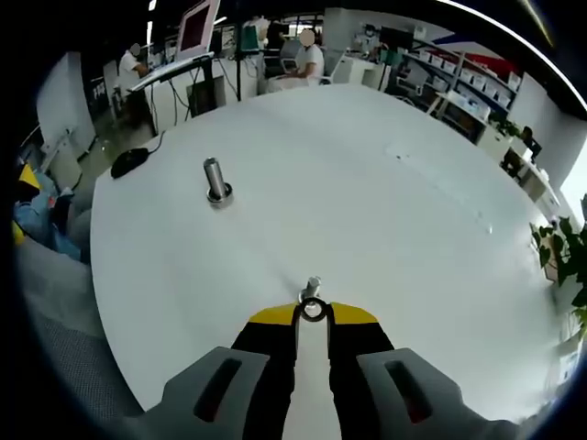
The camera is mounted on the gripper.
The distance from the camera to the point at column 282, row 60 minus the distance to the desk at column 385, row 211 comes out to one hundred seventy-nine centimetres.
The straight-line distance between the threaded stud at column 312, row 287 and the desk at column 385, row 211 is eighteen centimetres.
The camera sees the threaded stud at column 312, row 287 at a depth of thirteen centimetres.
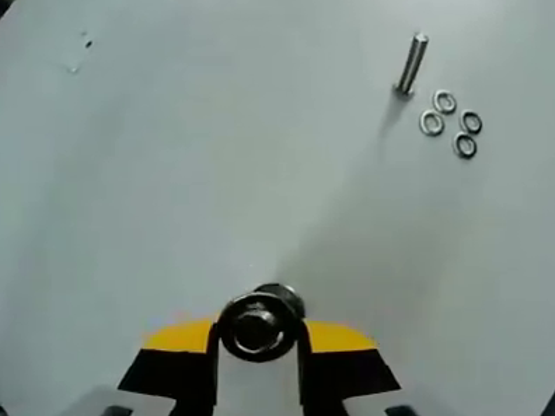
The distance from the camera to the white worktop at column 206, row 104 minus the distance to the washer at column 259, row 328 comes out to eleven centimetres.
The straight-line distance between the point at column 80, row 209 and the washer at column 259, row 328 is twenty centimetres.
The camera sees the point at column 259, row 366 at a depth of seventeen centimetres.
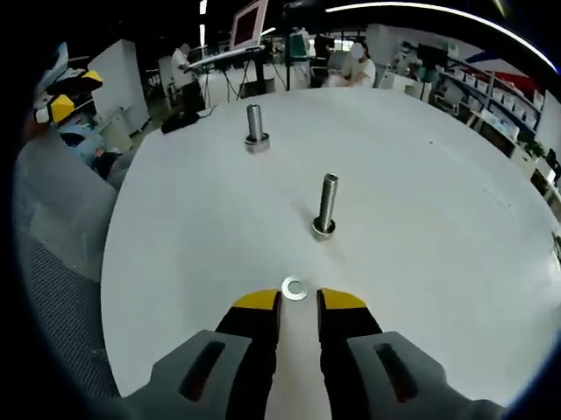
The straight-line distance between the small silver washer at column 294, row 287 and the white table at column 438, row 262 is fourteen centimetres.
The camera sees the point at column 423, row 262 at a depth of thirteen centimetres.
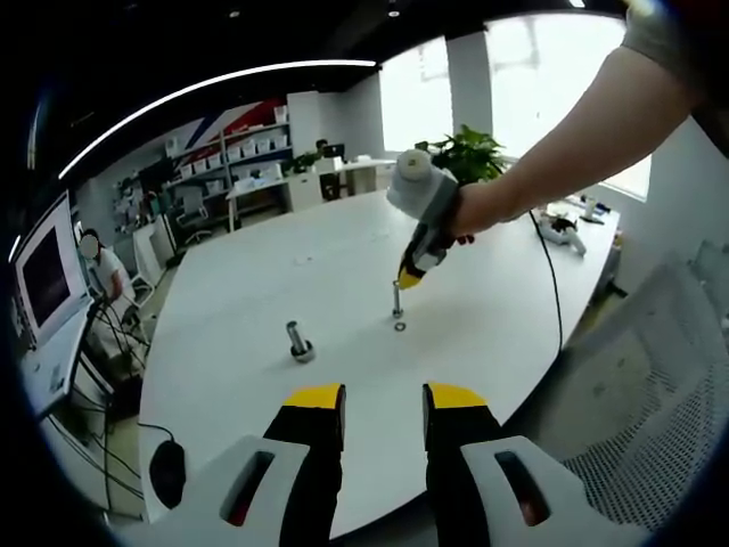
The straight-line distance between the thin upright threaded stud at column 398, row 301 and the large white oval table at column 491, row 331 is seventeen centimetres.
The camera sees the large white oval table at column 491, row 331 at a depth of thirty-seven centimetres.
